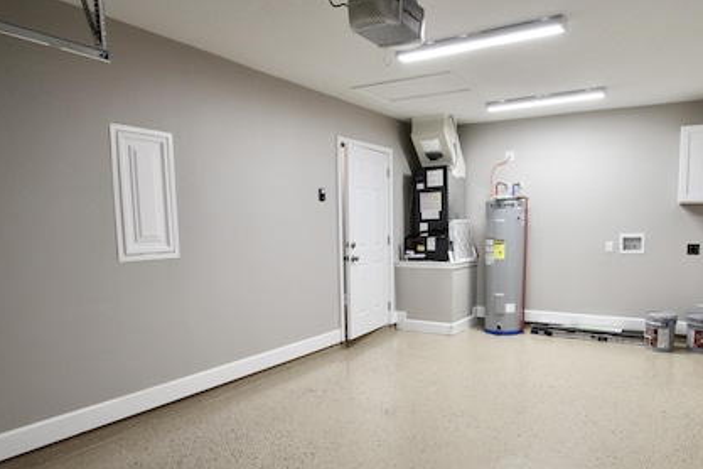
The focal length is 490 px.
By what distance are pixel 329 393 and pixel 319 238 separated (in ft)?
5.82

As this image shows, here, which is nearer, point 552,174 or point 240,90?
point 240,90

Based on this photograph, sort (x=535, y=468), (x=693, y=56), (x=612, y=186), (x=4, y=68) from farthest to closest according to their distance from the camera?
(x=612, y=186) > (x=693, y=56) > (x=4, y=68) > (x=535, y=468)

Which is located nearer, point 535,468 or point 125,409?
point 535,468

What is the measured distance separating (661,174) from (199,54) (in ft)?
16.0

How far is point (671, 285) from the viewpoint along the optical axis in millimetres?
5132

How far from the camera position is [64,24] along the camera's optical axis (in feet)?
11.1

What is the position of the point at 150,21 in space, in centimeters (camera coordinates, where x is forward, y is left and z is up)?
(361, 129, 139)

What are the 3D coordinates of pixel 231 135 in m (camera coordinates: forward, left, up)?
(4.33, 0.96, 0.80)

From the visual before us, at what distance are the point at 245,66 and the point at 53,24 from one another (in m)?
1.43

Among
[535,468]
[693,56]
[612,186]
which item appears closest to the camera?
[535,468]

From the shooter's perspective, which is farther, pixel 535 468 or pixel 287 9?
pixel 287 9

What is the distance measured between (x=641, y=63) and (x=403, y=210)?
3245mm

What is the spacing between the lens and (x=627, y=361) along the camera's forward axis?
4.35 metres

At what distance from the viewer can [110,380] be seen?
3476mm

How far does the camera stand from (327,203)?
528 centimetres

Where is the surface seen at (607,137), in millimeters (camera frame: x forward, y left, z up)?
(5560, -3069, 1158)

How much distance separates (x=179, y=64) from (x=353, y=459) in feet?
10.1

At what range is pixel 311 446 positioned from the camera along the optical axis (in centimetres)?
298

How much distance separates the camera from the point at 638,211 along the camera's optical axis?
17.6ft

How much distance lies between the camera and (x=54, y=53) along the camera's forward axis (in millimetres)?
3319

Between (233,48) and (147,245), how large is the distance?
1627mm

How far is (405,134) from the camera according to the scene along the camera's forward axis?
6505 millimetres
